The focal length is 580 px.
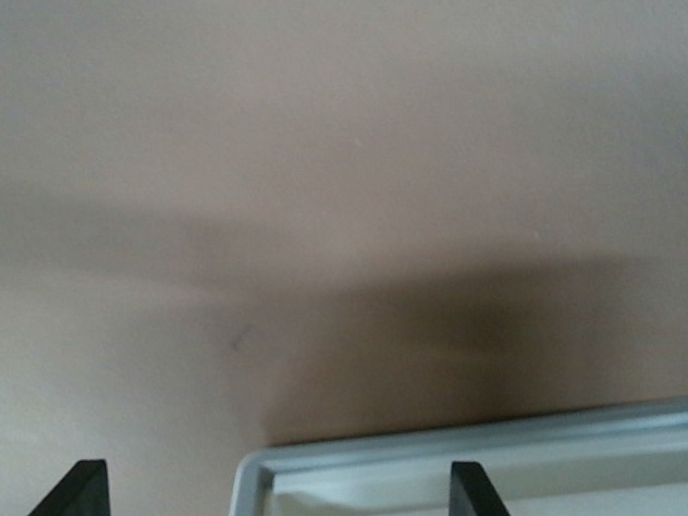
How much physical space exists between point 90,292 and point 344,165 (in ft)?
0.484

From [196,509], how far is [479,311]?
0.742ft

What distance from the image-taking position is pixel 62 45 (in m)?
0.239

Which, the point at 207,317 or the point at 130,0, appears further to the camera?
the point at 207,317

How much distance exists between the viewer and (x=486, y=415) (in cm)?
33.5

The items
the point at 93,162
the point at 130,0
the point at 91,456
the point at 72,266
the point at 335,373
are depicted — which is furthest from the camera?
the point at 91,456

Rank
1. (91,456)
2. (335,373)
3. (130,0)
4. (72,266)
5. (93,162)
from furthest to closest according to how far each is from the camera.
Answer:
(91,456) > (335,373) > (72,266) > (93,162) > (130,0)

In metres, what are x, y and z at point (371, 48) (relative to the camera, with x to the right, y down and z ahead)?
(0.011, -0.086, 0.242)

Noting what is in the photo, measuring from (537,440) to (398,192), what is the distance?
16.4 centimetres

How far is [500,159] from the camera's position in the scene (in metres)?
0.264

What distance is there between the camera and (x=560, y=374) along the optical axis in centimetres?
32.2

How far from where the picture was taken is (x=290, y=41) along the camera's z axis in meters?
0.240

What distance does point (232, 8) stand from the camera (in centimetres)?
23.4

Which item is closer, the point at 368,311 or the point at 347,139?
the point at 347,139

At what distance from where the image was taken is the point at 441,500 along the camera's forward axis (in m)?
0.330

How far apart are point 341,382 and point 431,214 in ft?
0.360

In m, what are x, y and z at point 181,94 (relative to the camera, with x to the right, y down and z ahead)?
(-0.070, -0.070, 0.249)

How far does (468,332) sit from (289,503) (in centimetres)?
14.0

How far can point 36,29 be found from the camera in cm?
23.6

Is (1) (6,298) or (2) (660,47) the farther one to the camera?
(1) (6,298)

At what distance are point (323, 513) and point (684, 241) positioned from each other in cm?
24.0

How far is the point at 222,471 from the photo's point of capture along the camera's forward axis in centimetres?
35.5

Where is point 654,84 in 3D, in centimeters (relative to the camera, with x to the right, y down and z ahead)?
(13.0, -7.3, 25.1)
